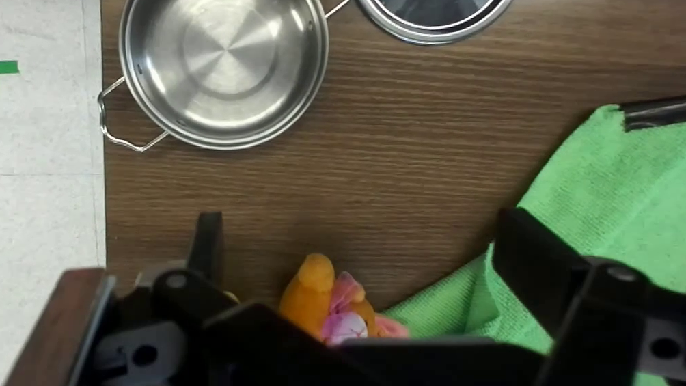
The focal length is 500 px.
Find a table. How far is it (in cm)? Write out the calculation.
Position in the image: (400, 146)
Edge pixels: (356, 6), (489, 239)
Apparent size = √((489 − 356)² + (239 − 6)²) = 268 px
Actual size ≈ 15.7 cm
Distance = focal length × actual size ÷ apparent size = 500 × 15.7 ÷ 268 = 29.3 cm
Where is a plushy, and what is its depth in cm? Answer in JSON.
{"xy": [312, 301], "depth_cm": 26.8}
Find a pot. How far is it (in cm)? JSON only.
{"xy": [226, 50], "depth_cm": 27.2}
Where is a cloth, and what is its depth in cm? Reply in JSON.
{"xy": [646, 201], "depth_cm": 28.7}
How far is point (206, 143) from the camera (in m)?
0.273
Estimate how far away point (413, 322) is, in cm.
30.0
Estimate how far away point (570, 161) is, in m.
0.284
